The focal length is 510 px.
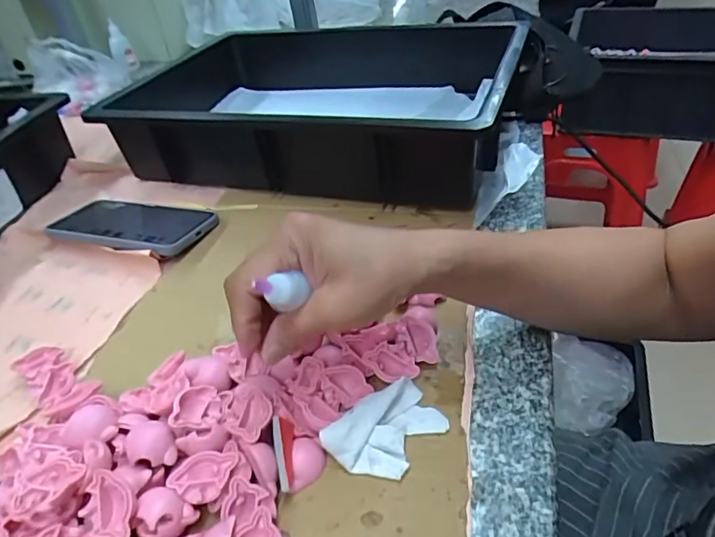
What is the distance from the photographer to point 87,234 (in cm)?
50.8

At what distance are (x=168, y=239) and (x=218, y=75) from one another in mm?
324

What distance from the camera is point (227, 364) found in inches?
13.68

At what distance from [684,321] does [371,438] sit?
23.2 cm

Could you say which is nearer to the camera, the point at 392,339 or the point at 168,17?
the point at 392,339

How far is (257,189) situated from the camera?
57.0 centimetres

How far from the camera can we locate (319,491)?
30.6 centimetres

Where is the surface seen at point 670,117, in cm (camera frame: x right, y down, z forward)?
(68.0, -32.8, 108.4)

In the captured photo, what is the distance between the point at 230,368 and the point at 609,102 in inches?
41.52

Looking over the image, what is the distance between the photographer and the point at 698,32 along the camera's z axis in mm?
1260

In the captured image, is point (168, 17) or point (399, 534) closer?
point (399, 534)

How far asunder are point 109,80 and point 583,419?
106.3 cm

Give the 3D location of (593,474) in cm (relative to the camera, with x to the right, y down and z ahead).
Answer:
(19.4, 16.9, 41.8)

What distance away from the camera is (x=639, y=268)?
0.343m

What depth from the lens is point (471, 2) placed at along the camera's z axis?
1.229 meters

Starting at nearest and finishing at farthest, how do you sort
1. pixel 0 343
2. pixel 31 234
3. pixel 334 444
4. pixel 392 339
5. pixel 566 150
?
pixel 334 444 < pixel 392 339 < pixel 0 343 < pixel 31 234 < pixel 566 150

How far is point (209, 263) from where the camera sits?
1.605ft

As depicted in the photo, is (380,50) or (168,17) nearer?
(380,50)

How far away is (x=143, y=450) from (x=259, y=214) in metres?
0.291

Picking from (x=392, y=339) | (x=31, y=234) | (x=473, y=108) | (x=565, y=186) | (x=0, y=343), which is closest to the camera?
(x=392, y=339)

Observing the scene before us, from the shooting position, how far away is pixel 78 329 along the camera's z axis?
44.1cm

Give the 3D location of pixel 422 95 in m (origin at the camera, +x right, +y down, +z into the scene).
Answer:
(0.091, -0.242, 0.711)

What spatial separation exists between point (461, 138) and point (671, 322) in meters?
0.211
